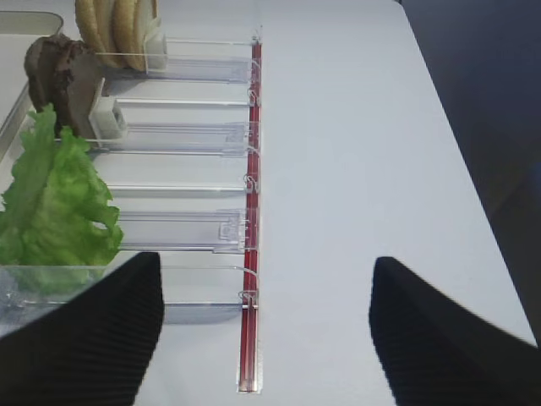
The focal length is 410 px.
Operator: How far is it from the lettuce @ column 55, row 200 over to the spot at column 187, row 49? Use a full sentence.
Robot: Measured in 3D, the distance from the lettuce @ column 55, row 200 to the spot at column 187, row 49 is 11.3 in.
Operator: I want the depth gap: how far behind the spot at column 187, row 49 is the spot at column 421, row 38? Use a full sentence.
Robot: The depth offset of the spot at column 421, row 38 relative to the spot at column 187, row 49 is 9.7 in.
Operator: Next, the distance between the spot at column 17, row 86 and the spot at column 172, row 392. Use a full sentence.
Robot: A string stretched from the spot at column 17, row 86 to the spot at column 172, row 392 would measure 14.3 in.
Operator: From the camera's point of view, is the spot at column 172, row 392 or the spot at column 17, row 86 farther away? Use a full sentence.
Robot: As for the spot at column 17, row 86 and the spot at column 172, row 392, the farther away is the spot at column 17, row 86.
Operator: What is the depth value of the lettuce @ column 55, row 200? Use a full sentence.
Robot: In camera coordinates, the lettuce @ column 55, row 200 has a depth of 10.4 in.
